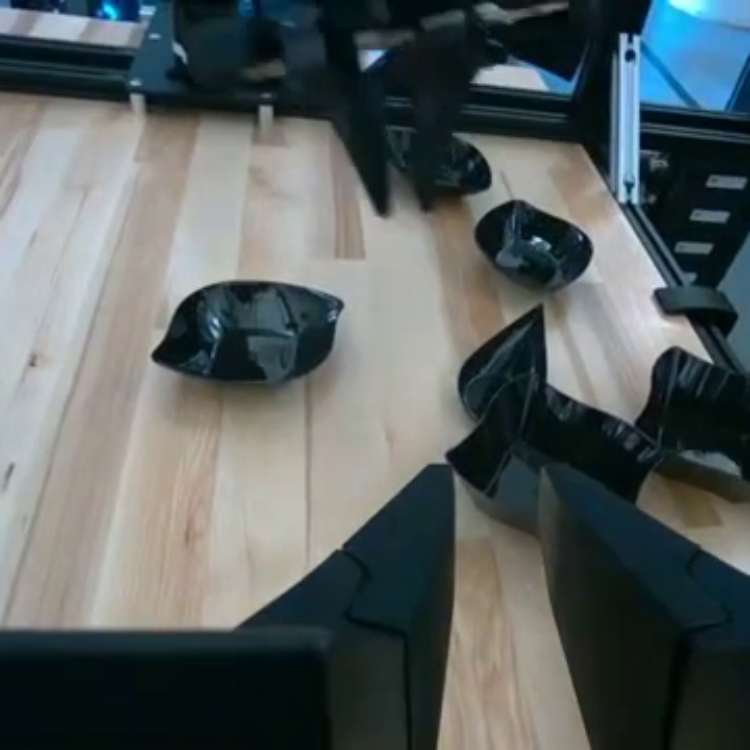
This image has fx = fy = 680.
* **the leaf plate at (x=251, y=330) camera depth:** 36.9 centimetres
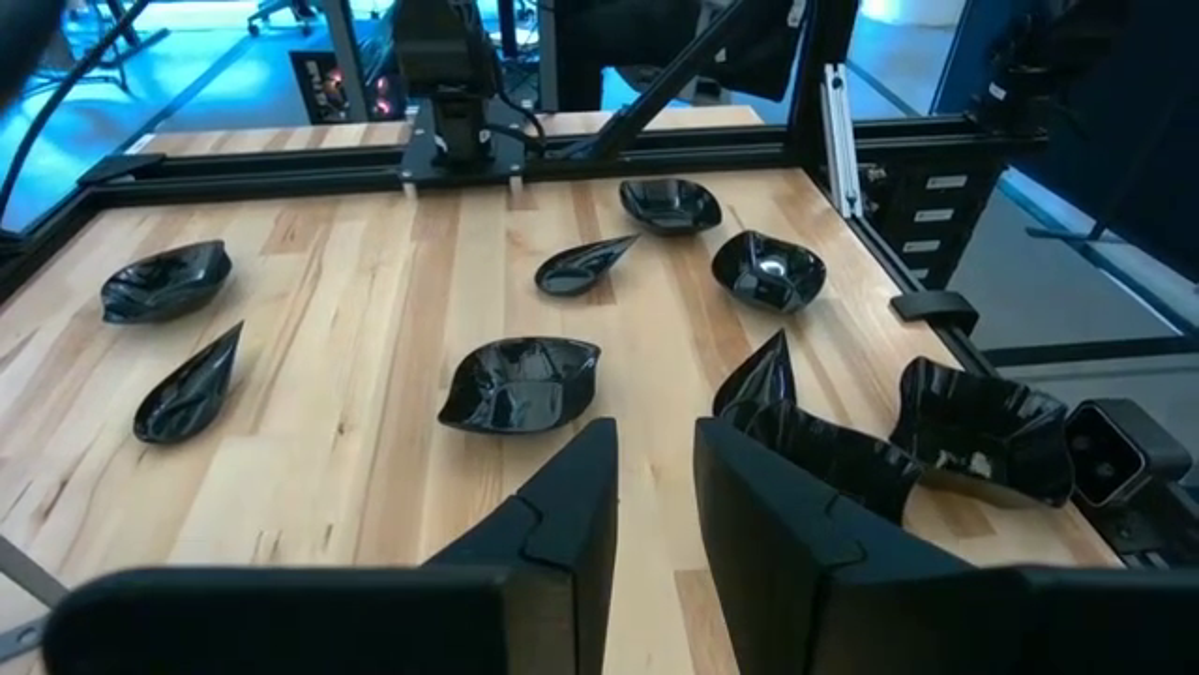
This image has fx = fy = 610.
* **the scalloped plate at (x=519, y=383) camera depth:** 37.1 centimetres
